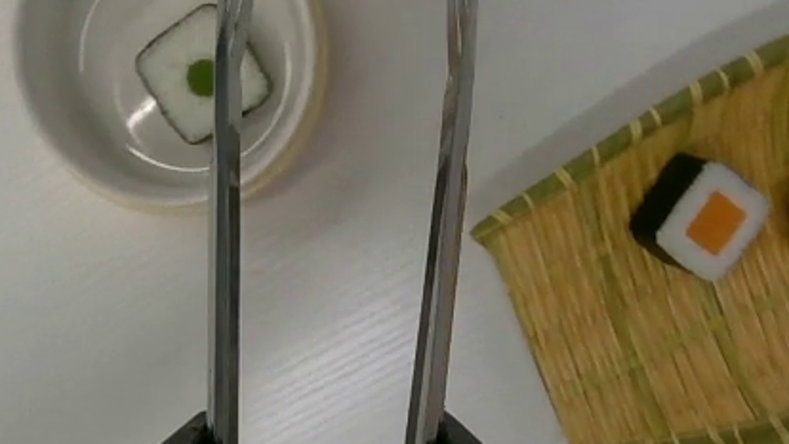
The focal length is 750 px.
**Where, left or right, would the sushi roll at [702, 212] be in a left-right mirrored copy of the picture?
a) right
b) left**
b)

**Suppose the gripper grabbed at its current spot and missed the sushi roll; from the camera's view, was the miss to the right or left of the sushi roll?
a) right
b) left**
b)

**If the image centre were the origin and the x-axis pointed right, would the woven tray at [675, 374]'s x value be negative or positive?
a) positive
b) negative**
a)

